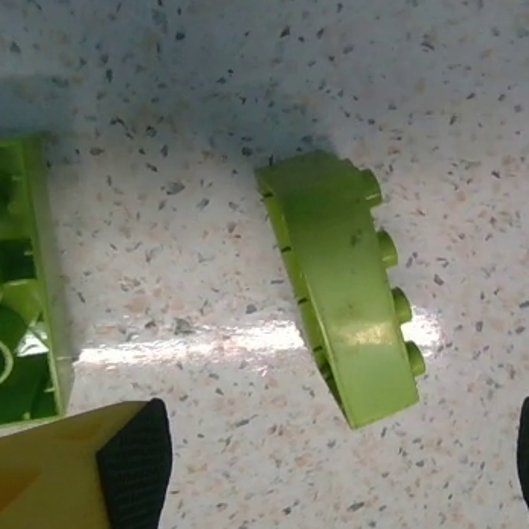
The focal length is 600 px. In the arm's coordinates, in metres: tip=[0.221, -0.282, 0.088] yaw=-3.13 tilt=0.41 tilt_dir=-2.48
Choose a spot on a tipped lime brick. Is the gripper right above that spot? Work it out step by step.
Tipped lime brick: at (345, 291)
Spot straight below the gripper: (257, 280)
Gap right in the image ≈ 0.015 m
Gap up in the image ≈ 0.007 m
Image right, in the arm's axes = (cos(yaw), sin(yaw)) = (cos(-3.13), sin(-3.13)) = (-1.000, -0.012)
Image up, in the arm's axes = (-sin(yaw), cos(yaw)) = (0.012, -1.000)
Move = gap right · image right + gap up · image up = 0.015 · (-1.000, -0.012) + 0.007 · (0.012, -1.000) = (-0.015, -0.007) m
New position = tip + move = (0.221, -0.282) + (-0.015, -0.007) = (0.206, -0.289) m
Distance to move = √((-0.015)² + (-0.007)²) = 0.017 m
Lined up (within 0.02 m)? 0.017 < 0.02, so yes
